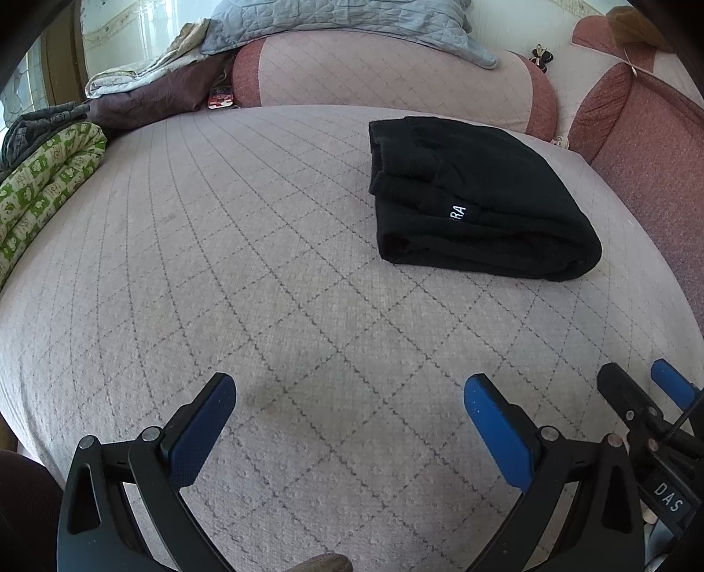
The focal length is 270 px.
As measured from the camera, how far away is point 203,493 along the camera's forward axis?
85 millimetres

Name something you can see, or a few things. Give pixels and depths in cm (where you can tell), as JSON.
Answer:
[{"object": "green patterned quilt", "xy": [39, 188]}, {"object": "pink bolster", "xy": [396, 74], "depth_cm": 41.6}, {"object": "pink quilted bed", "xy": [263, 286], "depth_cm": 15.9}, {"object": "grey quilted pillow", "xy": [343, 22]}, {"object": "black pants", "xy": [479, 198], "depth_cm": 15.0}]

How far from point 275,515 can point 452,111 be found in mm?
664

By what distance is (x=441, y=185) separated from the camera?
158 millimetres

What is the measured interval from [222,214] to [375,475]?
218mm

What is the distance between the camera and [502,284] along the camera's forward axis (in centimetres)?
16.8

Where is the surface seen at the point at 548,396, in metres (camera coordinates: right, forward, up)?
(0.114, 0.116, -0.058)

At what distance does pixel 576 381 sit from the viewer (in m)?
0.12

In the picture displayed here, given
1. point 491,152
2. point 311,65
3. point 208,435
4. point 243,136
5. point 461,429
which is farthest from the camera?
point 311,65

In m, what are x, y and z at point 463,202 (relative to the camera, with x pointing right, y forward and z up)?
(0.073, 0.155, 0.060)

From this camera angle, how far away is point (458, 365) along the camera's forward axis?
5.16 inches

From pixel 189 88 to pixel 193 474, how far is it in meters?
0.68

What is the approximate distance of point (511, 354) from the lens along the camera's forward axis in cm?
13.4

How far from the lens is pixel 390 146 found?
166mm

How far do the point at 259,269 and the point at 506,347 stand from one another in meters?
0.16

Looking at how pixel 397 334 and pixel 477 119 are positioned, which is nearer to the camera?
pixel 397 334

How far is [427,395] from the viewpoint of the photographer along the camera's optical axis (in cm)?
12.1

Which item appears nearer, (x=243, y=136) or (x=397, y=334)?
(x=397, y=334)
